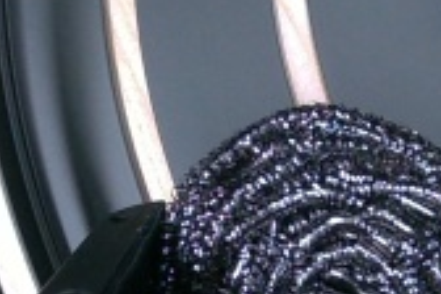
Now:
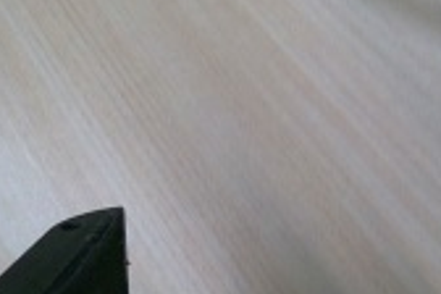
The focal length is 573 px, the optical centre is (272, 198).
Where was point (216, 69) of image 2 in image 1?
out of view
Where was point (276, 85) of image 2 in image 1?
out of view
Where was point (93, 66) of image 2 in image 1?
out of view
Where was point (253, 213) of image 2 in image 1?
out of view
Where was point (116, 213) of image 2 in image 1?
on the gripper
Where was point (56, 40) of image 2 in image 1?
out of view
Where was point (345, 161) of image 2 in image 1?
out of view
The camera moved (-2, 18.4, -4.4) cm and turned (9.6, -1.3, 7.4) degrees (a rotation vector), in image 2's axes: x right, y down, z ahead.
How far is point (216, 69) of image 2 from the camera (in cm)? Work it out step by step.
Match in image 1: out of view, so can't triangulate
Estimated depth: about 15.8 cm
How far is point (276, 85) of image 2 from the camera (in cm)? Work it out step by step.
Match in image 1: out of view, so can't triangulate
Estimated depth: about 15.5 cm
